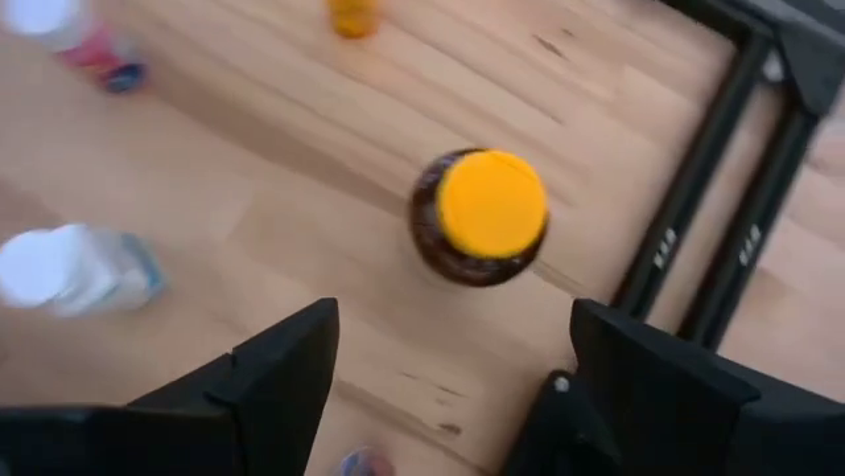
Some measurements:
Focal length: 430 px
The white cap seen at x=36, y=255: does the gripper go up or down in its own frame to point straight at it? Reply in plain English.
To aim directly at the white cap seen at x=36, y=255, the end effector must shift, in its own frame, down.
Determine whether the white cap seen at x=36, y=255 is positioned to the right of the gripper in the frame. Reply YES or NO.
NO
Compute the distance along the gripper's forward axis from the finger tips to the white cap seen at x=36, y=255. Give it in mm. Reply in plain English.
Projected onto the approach axis, the distance from the fingertips to the white cap seen at x=36, y=255 comes to 107 millimeters.
